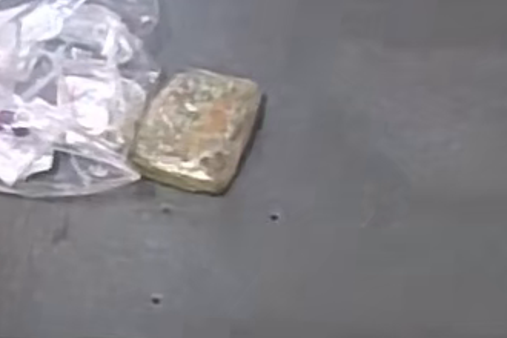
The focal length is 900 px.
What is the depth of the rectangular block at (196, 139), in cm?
55.0
